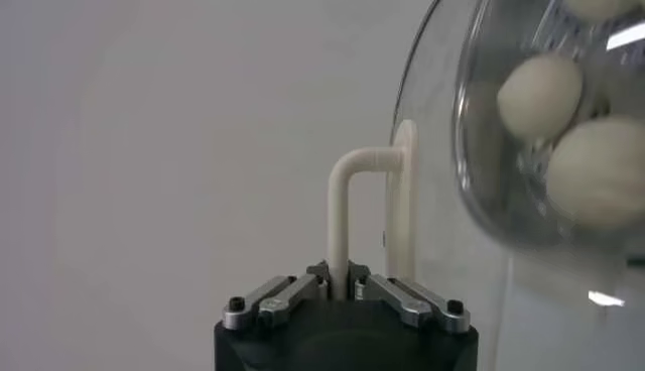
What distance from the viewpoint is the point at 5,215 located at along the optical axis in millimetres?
556

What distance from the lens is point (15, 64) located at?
0.56 m

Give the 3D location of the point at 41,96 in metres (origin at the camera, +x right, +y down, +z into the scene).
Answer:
(-0.478, -0.161, 0.561)

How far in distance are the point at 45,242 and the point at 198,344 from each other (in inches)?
12.19

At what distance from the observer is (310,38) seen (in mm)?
579

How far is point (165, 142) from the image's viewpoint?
0.57 metres

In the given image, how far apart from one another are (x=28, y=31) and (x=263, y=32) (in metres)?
0.40

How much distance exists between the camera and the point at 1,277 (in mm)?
555

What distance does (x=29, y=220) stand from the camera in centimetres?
55.8

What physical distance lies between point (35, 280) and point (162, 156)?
296 mm

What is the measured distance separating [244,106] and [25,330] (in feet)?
1.72

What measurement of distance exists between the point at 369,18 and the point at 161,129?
0.41 metres

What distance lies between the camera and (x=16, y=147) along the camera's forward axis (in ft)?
1.83

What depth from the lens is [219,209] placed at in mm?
571

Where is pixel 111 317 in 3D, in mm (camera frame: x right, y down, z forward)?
(-359, 214, 561)

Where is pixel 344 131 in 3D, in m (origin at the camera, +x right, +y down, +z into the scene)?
(0.038, -0.104, 0.583)

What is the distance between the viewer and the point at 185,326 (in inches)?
22.37

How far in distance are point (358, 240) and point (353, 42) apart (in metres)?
0.35
